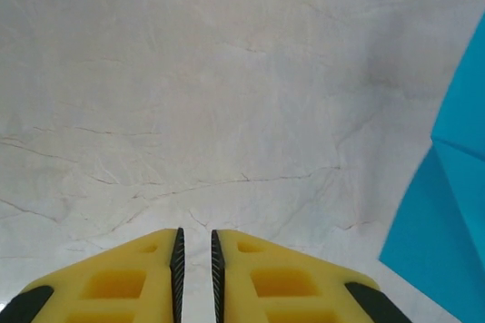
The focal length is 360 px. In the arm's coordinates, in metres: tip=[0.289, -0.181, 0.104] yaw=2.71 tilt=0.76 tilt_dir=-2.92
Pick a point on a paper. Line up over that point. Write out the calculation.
Paper: pixel (454, 201)
Where the gripper would land: (81, 187)
Offset right in the picture ≈ 0.193 m
Offset up in the picture ≈ -0.021 m
Picture right, in the arm's axes = (cos(yaw), sin(yaw)) = (cos(2.71), sin(2.71)) = (-0.908, 0.418)
Picture up, in the arm's axes = (-sin(yaw), cos(yaw)) = (-0.418, -0.908)
Move = offset right · picture right + offset up · picture up = 0.193 · (-0.908, 0.418) + (-0.021) · (-0.418, -0.908) = (-0.166, 0.100) m
New position = tip + move = (0.289, -0.181) + (-0.166, 0.100) = (0.123, -0.081) m
Length of the move = √((-0.166)² + 0.100²) = 0.194 m
Lined up to begin with (within 0.02 m)? 0.194 ≥ 0.02, so no
